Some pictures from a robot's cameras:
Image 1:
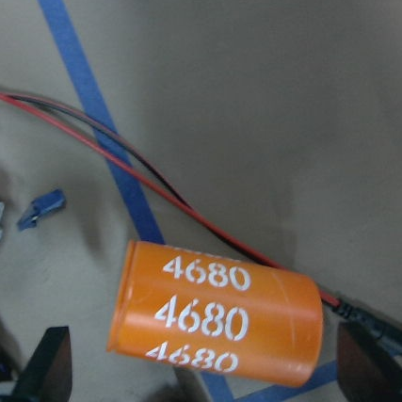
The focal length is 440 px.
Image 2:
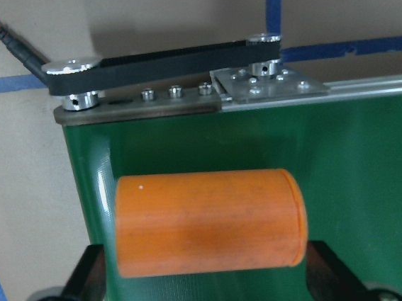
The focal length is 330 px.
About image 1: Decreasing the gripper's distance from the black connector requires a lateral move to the right.
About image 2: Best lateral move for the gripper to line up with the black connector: left.
